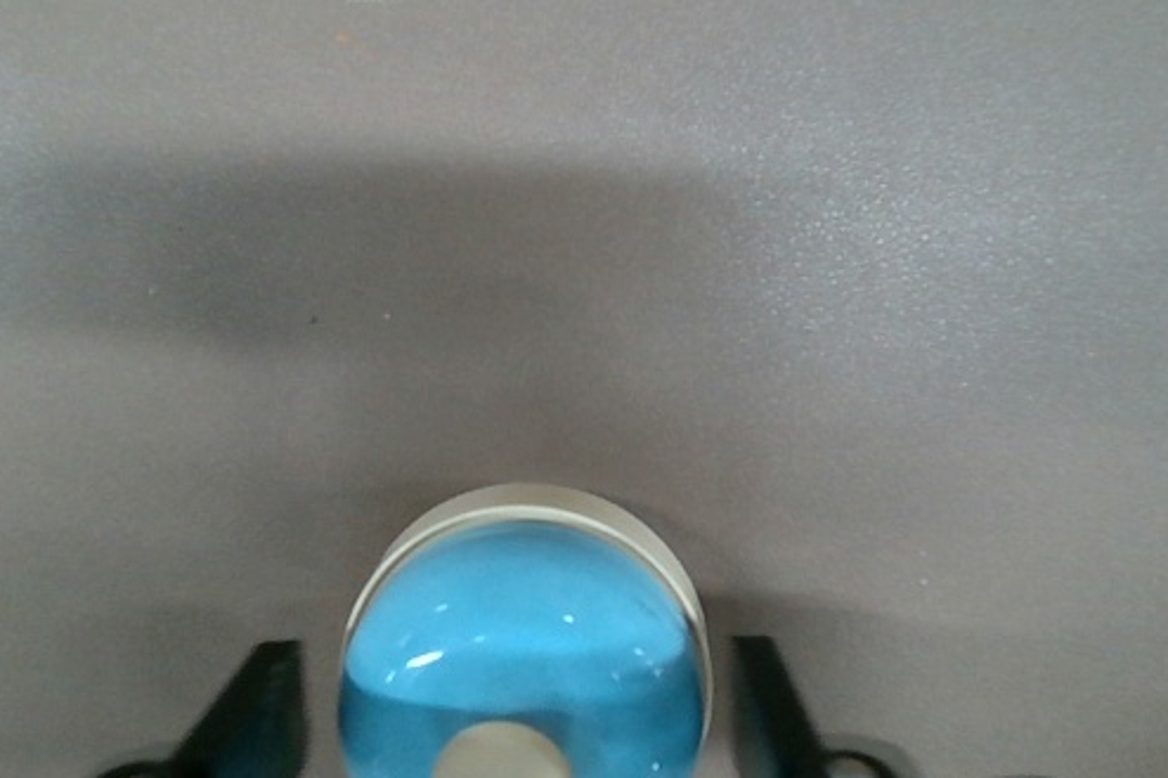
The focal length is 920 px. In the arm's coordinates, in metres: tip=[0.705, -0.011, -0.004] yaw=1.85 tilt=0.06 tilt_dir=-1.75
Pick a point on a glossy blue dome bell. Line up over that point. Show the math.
Glossy blue dome bell: at (526, 701)
Spot straight below the gripper: (515, 670)
Offset right in the picture ~ 0.006 m
Offset up in the picture ~ 0.013 m (measured parallel to the ground, though from here the point appears below the landing spot)
Picture right, in the arm's axes = (cos(yaw), sin(yaw)) = (cos(1.85), sin(1.85)) = (-0.276, 0.961)
Picture up, in the arm's axes = (-sin(yaw), cos(yaw)) = (-0.961, -0.276)
Move = offset right * picture right + offset up * picture up = 0.006 * (-0.276, 0.961) + 0.013 * (-0.961, -0.276) = (-0.014, 0.002) m
New position = tip + move = (0.705, -0.011) + (-0.014, 0.002) = (0.691, -0.009) m
Length of the move = sqrt((-0.014)**2 + 0.002**2) = 0.014 m
Lined up before moving (within 0.02 m)? 0.014 < 0.02, so yes
